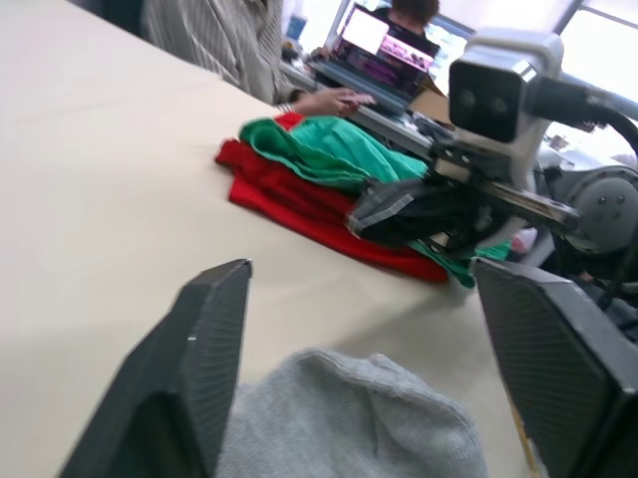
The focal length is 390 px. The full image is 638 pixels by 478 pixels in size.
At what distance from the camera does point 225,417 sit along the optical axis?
0.243 ft

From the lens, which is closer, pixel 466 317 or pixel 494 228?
pixel 494 228

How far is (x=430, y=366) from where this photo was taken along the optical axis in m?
0.252

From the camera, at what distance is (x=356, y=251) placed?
328mm

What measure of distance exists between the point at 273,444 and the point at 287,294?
10.8 cm

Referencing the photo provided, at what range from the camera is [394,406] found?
17.1 cm

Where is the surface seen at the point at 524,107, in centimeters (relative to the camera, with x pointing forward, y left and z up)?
(18.6, -9.9, 6.3)

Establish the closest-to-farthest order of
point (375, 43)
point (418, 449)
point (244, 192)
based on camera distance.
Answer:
point (418, 449)
point (244, 192)
point (375, 43)

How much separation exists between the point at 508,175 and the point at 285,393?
0.529ft

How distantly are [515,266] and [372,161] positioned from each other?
32.8 centimetres

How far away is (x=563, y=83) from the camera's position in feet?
0.593

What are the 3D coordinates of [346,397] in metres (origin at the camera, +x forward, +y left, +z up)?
(0.175, -0.012, -0.072)

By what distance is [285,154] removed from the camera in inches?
13.79

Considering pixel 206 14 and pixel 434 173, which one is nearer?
pixel 434 173

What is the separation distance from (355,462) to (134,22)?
3.070ft

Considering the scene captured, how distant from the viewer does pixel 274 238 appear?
1.004ft

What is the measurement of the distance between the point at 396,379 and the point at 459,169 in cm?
11.9

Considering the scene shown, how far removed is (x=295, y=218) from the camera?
333mm

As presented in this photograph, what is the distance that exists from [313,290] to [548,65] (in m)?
0.184

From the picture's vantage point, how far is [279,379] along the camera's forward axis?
0.174m

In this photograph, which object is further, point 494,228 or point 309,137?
point 309,137

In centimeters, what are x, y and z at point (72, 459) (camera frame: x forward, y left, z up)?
(5.0, 3.2, -2.9)

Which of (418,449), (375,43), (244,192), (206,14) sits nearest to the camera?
(418,449)
